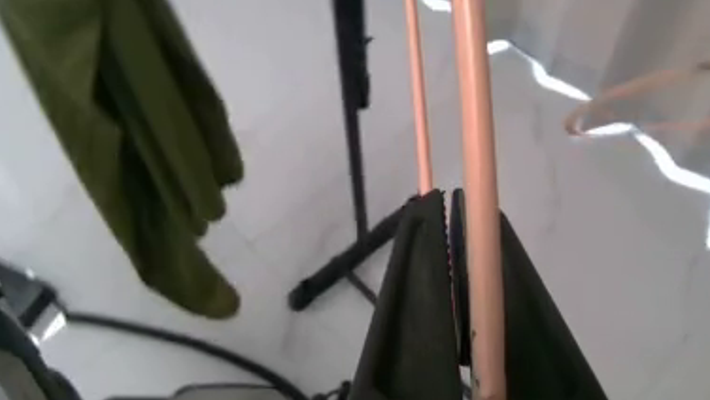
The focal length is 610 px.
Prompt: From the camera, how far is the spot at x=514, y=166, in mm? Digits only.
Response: 1429

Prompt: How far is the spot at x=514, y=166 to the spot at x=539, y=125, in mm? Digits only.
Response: 150

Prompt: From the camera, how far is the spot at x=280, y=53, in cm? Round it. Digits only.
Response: 168

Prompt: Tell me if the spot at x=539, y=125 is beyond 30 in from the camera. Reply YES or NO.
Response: YES

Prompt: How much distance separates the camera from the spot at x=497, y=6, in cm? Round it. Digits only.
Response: 153

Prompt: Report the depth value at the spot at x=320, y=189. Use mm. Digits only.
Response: 1432

